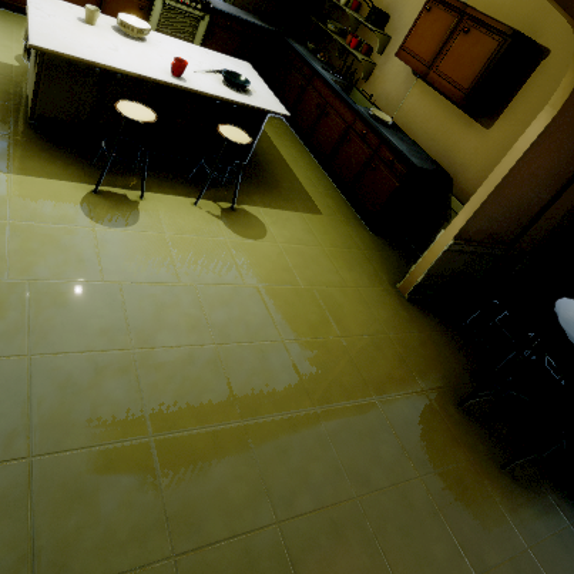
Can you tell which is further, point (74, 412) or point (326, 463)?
point (326, 463)

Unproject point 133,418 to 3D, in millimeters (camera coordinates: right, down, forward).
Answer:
(-740, 615, 2274)

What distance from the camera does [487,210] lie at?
3658mm

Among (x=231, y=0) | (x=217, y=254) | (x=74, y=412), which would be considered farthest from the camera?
(x=231, y=0)

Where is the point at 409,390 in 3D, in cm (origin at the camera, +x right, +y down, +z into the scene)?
(85, 71, 332)

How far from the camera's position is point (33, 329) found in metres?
2.34

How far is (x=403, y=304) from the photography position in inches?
162

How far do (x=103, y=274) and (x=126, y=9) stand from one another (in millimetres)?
4224

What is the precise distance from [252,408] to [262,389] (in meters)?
0.15

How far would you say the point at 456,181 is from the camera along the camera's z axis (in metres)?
4.63

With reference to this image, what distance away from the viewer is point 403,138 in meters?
4.84

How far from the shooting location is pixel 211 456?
7.63 feet

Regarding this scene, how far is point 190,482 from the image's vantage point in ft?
7.21

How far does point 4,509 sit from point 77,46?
286 cm

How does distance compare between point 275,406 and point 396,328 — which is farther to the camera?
point 396,328

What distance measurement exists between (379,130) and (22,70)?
3566 millimetres

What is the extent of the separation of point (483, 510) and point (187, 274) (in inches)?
90.9

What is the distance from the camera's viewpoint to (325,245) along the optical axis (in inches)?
166

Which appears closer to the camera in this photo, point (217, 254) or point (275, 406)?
point (275, 406)

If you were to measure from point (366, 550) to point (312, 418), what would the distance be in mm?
679

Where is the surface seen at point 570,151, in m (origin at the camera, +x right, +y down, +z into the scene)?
(2.21, -1.07, 3.50)

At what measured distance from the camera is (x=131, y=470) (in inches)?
83.1

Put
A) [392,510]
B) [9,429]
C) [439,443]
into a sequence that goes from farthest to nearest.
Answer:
[439,443] > [392,510] > [9,429]
